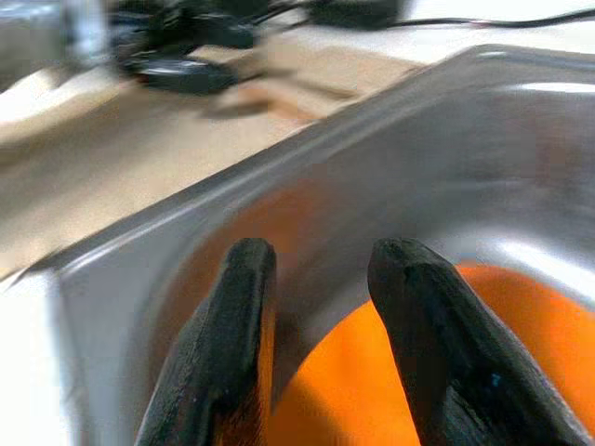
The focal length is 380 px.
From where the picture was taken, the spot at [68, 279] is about 202 millimeters away.
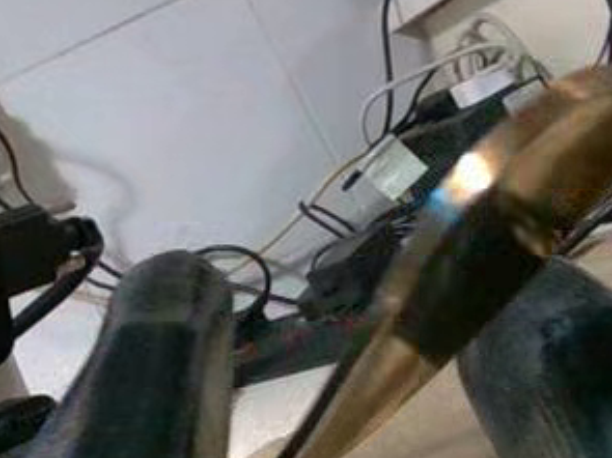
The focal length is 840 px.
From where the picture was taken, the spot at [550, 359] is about 75 millimeters away.
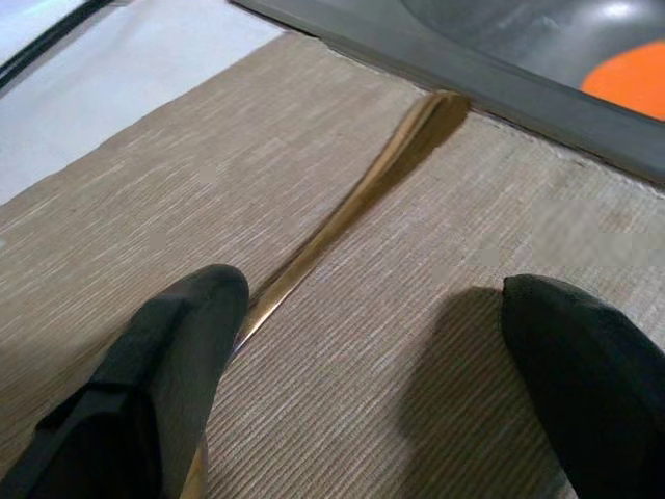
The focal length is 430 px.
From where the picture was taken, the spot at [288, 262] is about 121 millimeters away.
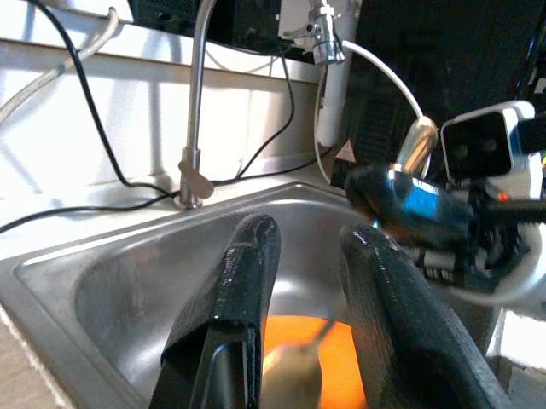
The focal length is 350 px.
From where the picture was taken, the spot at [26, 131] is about 372 millimeters away.
